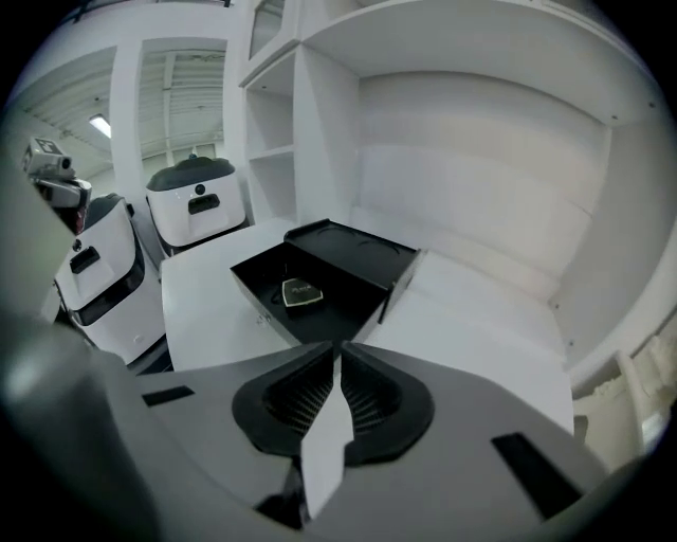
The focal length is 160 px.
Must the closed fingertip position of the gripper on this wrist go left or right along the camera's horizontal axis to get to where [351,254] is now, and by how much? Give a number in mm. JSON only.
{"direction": "right", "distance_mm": 28}

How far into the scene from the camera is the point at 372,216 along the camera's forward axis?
49.5 cm

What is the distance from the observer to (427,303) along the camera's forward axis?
0.890 ft

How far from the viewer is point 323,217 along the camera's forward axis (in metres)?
0.44

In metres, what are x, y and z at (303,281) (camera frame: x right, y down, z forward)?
(-0.065, 0.024, 0.283)

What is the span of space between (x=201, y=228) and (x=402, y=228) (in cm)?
92.6

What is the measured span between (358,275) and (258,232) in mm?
434

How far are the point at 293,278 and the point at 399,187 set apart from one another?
0.37 meters

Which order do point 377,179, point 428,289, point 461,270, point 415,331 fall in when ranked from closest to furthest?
point 415,331 < point 428,289 < point 461,270 < point 377,179

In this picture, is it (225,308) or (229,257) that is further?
(229,257)

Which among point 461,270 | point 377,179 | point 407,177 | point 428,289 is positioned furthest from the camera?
point 377,179

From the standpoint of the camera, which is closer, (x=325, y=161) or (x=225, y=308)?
(x=225, y=308)

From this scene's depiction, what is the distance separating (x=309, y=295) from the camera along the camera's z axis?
255mm

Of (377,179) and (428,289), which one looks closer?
(428,289)

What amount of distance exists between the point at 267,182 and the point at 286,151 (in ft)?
0.82

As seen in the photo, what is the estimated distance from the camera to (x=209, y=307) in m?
0.24

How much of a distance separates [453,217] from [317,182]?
0.36m

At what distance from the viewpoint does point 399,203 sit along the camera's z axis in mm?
428

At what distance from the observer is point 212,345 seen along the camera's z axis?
18.1cm

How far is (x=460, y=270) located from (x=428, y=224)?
147mm

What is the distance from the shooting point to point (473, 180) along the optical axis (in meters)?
0.28

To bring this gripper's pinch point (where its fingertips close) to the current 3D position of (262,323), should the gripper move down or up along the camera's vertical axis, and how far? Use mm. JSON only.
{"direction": "down", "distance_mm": 33}

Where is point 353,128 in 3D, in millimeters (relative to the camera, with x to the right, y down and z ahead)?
(42, -403, 375)

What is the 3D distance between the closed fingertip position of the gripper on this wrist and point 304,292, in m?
0.16

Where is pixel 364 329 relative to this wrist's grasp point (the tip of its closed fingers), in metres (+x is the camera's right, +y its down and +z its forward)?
(0.036, 0.018, 0.068)

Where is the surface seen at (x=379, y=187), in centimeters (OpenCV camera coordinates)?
(12.1, -24.2, 44.8)

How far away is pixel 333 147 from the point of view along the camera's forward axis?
1.176ft
